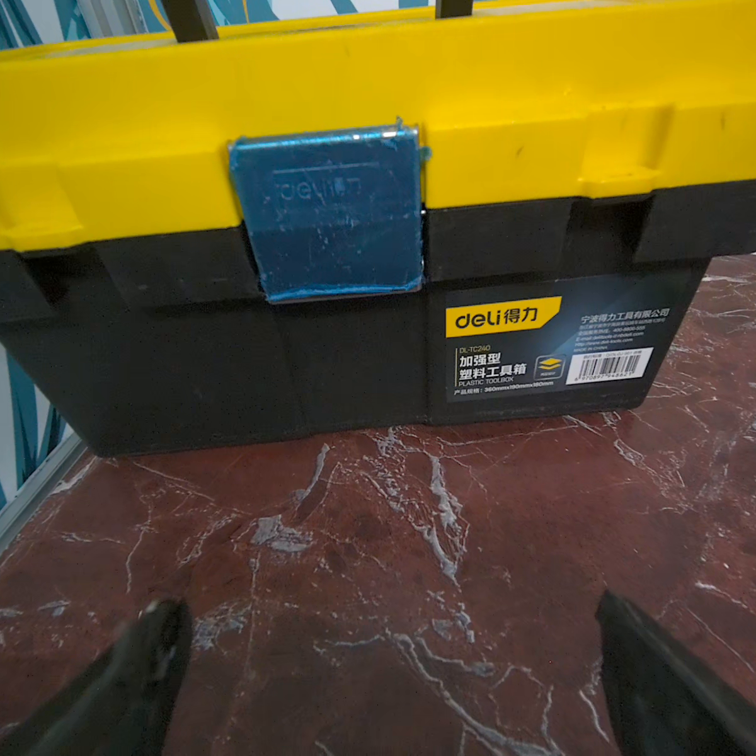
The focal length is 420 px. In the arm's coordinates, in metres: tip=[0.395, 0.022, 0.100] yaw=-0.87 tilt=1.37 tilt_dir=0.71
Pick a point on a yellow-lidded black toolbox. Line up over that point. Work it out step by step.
Yellow-lidded black toolbox: at (312, 197)
Spot straight below the gripper: (400, 737)
Gap right in the picture ≈ -0.026 m
Gap up in the picture ≈ 0.109 m
Picture right, in the arm's axes = (cos(yaw), sin(yaw)) = (cos(-0.87), sin(-0.87)) = (0.645, -0.764)
Picture up, in the arm's axes = (-sin(yaw), cos(yaw)) = (0.764, 0.645)
Move = gap right × picture right + gap up × picture up = -0.026 × (0.645, -0.764) + 0.109 × (0.764, 0.645) = (0.067, 0.090) m
New position = tip + move = (0.395, 0.022) + (0.067, 0.090) = (0.462, 0.112) m
Length of the move = √(0.067² + 0.090²) = 0.112 m
Already lined up (within 0.02 m)? 0.112 ≥ 0.02, so no
